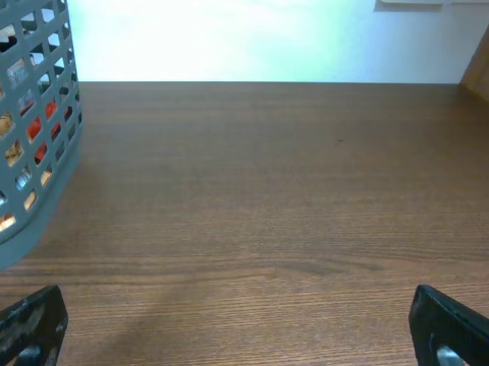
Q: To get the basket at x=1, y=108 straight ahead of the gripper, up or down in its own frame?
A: up
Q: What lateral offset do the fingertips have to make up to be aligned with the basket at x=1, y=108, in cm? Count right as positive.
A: -16.4
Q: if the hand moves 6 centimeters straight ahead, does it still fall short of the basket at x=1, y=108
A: Yes.
